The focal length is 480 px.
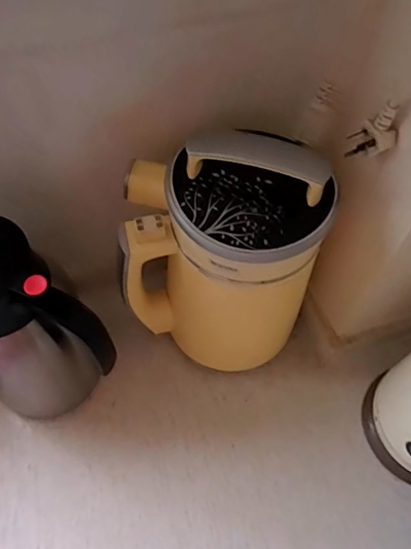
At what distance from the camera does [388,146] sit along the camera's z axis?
0.405m

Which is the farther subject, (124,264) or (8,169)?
(8,169)

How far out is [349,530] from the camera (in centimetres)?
57.0

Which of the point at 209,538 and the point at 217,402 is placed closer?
the point at 209,538

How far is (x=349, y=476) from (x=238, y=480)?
0.457 ft

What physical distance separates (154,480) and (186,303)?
214 millimetres

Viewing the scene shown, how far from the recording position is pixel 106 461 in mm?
590

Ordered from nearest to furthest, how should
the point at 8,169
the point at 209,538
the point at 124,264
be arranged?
the point at 124,264, the point at 209,538, the point at 8,169

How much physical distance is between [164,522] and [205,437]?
10.6 centimetres

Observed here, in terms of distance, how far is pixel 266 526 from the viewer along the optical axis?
0.565m

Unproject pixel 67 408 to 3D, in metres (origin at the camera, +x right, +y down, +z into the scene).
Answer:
(-0.173, 0.168, 0.610)

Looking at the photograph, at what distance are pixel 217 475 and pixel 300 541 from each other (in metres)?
0.120

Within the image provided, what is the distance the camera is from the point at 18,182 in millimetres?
634

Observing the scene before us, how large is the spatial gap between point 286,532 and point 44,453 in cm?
30.3

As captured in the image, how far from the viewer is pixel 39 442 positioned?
595 millimetres

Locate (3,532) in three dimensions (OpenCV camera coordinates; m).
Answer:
(-0.225, 0.287, 0.544)

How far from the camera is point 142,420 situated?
0.618 m

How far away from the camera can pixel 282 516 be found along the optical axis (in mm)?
572

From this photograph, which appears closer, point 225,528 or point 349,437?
point 225,528

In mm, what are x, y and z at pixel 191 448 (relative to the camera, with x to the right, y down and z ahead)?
(-18, 216, 600)

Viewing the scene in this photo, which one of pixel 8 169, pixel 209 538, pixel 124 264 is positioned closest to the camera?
pixel 124 264

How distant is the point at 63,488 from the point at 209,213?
14.97 inches

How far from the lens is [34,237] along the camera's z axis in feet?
2.268
